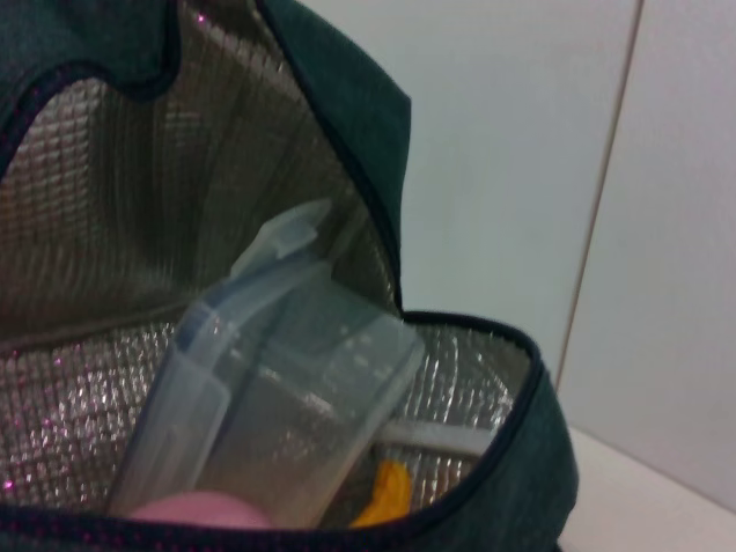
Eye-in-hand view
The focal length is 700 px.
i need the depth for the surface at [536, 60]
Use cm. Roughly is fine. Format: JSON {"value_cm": 40}
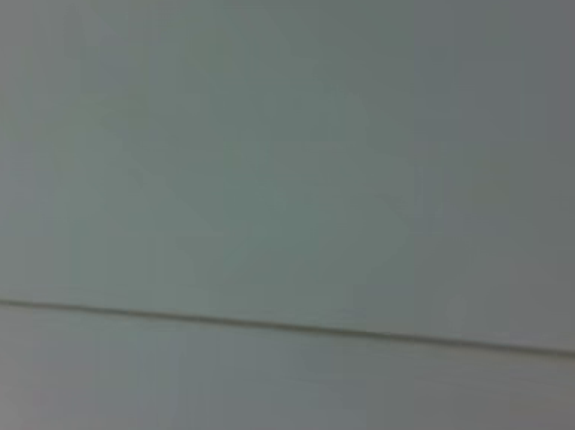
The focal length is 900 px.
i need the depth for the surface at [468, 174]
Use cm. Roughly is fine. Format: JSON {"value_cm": 39}
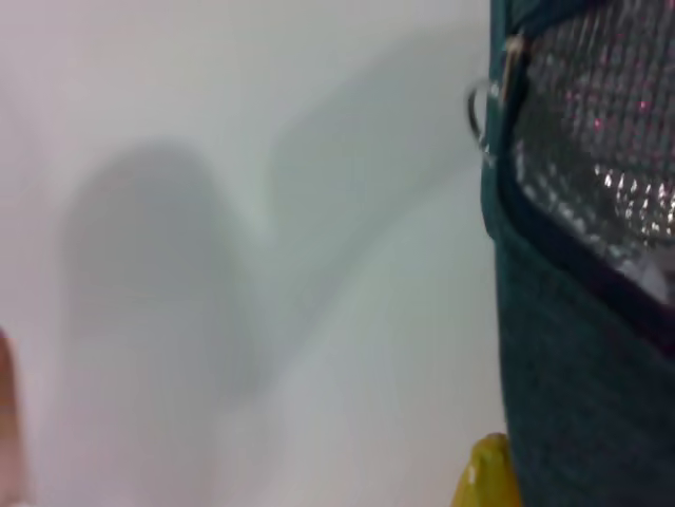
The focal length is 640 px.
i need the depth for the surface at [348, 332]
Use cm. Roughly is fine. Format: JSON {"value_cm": 28}
